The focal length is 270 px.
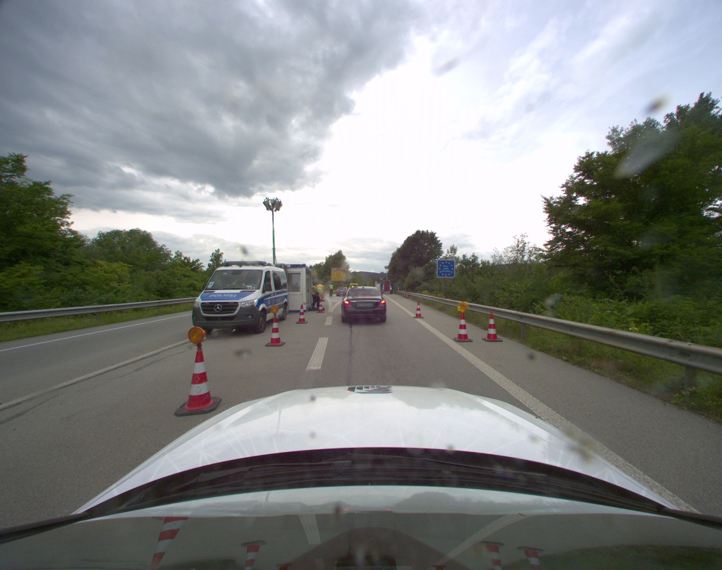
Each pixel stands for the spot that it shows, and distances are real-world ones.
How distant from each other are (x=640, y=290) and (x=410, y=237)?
44092 mm

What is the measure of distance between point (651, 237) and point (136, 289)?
31.3 meters

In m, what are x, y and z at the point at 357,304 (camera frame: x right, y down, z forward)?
(-0.33, 0.78, 10.24)

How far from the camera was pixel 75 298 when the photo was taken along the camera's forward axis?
48.0 ft

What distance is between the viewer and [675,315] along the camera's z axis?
22.3ft

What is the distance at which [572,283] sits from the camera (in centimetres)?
1153

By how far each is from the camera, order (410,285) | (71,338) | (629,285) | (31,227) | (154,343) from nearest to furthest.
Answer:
1. (154,343)
2. (71,338)
3. (629,285)
4. (31,227)
5. (410,285)

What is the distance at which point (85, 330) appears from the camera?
976cm

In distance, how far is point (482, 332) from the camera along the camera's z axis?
330 inches

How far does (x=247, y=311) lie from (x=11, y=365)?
453 centimetres

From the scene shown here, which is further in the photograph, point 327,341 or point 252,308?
point 252,308

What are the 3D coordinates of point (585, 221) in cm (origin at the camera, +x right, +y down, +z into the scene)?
(983, -275, 1209)

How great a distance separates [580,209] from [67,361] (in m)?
17.8

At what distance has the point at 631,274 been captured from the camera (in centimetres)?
1091

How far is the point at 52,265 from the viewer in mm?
16500

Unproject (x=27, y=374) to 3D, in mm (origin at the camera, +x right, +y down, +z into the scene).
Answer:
(-6102, 1620, 4866)

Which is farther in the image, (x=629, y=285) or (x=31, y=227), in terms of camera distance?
(x=31, y=227)

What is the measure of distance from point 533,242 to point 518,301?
760 cm

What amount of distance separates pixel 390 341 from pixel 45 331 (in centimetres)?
1226

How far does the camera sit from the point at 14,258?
15.2 m

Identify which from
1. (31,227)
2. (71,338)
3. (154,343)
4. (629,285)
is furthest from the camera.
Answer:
(31,227)

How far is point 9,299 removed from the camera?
11.6 m

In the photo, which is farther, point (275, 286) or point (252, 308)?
point (275, 286)
